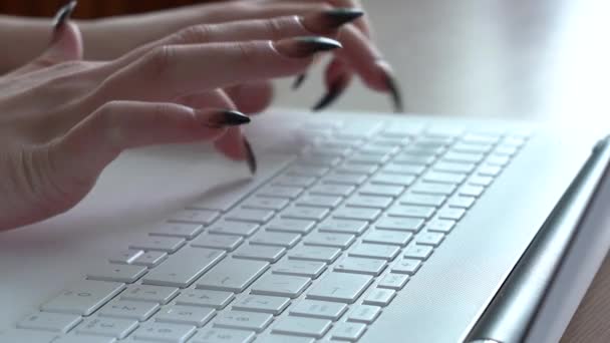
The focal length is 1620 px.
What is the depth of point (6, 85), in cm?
73.4
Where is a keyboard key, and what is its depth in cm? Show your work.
Pixel: (83, 297)
Edges: (41, 309), (124, 286)
Size in the image = √((124 - 41)² + (309 - 286)²) = 86 px
Physical size ≈ 3.0 cm
Distance from the camera = focal length × physical size / size in the image = 1620 × 3.0 / 86 = 56.5 cm
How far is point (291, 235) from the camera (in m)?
0.619
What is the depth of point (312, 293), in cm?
55.8
